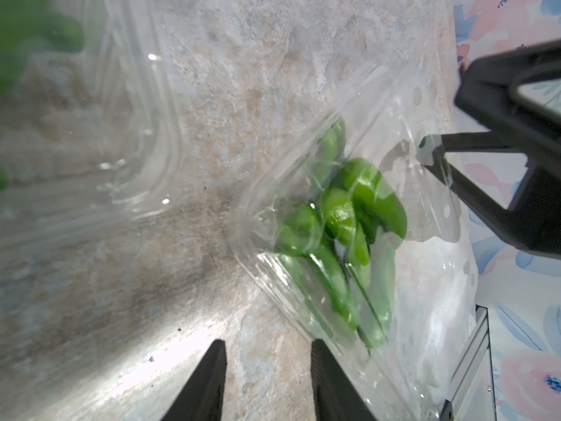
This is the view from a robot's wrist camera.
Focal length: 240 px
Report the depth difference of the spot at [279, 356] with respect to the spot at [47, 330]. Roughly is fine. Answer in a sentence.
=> In this image, the spot at [279, 356] is behind the spot at [47, 330] by roughly 0.07 m.
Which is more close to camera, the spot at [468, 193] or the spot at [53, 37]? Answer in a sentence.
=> When the spot at [468, 193] and the spot at [53, 37] are compared by distance to the camera, the closer is the spot at [53, 37].
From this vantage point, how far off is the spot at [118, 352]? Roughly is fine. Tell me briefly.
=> The scene depth at the spot at [118, 352] is 0.10 m.
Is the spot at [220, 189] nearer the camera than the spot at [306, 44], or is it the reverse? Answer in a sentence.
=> In the comparison between the spot at [220, 189] and the spot at [306, 44], the closer to the camera is the spot at [220, 189].
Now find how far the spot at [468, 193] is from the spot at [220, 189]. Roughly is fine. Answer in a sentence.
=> Measured point to point, the spot at [220, 189] and the spot at [468, 193] are 0.15 m apart.
